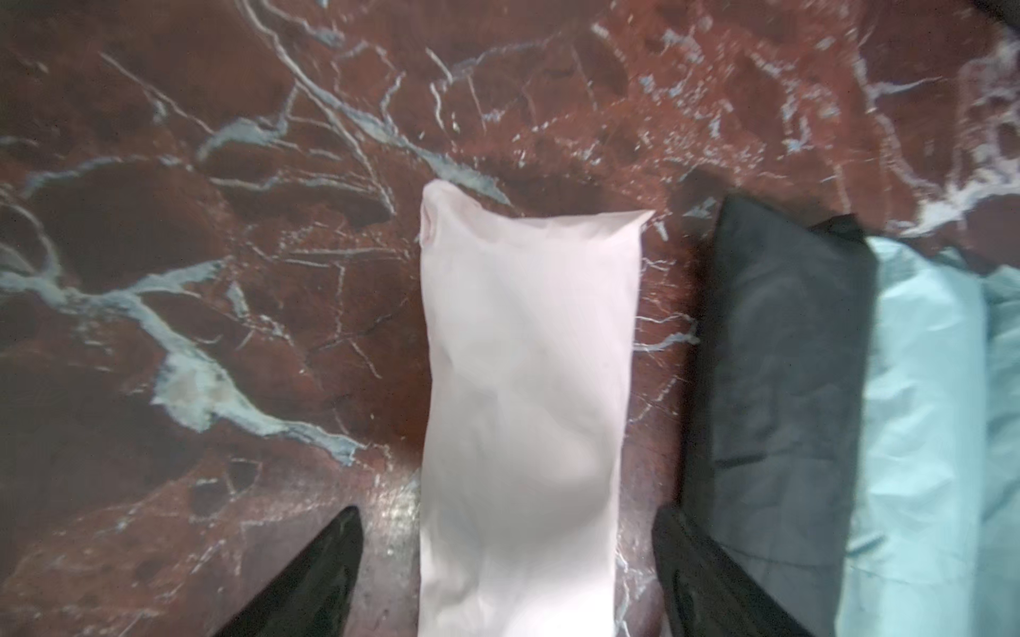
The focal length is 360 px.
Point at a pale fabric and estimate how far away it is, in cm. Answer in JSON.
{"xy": [529, 286], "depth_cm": 10.0}
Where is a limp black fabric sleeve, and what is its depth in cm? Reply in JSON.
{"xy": [770, 467], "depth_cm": 13.1}
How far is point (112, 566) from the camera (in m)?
0.114
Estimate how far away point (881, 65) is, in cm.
18.1
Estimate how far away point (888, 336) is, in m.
0.148
